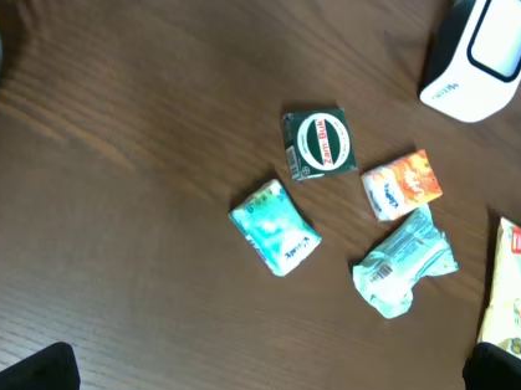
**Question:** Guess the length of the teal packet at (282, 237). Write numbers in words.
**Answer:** seven centimetres

